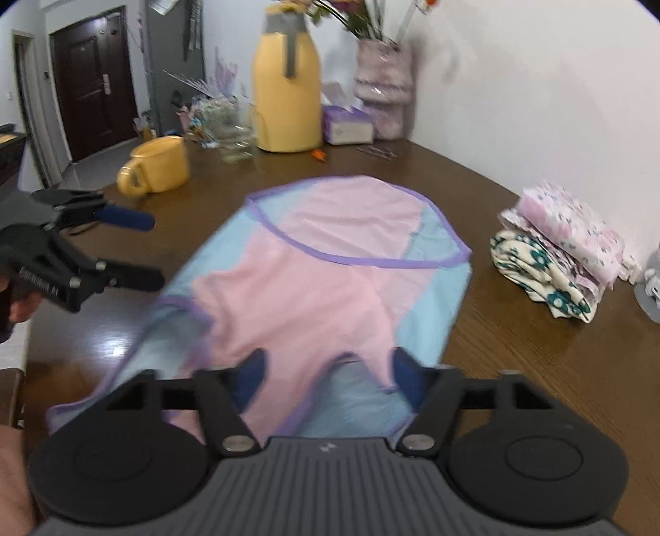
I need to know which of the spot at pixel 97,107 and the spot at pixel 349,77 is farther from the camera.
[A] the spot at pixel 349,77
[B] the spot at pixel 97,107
[B] the spot at pixel 97,107
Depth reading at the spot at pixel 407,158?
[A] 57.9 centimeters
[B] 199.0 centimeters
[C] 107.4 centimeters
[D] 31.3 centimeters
[A] 57.9 centimeters
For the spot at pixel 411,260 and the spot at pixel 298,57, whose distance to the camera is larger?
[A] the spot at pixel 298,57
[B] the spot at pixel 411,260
[A] the spot at pixel 298,57
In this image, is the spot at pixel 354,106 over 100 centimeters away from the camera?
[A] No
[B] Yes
[A] No
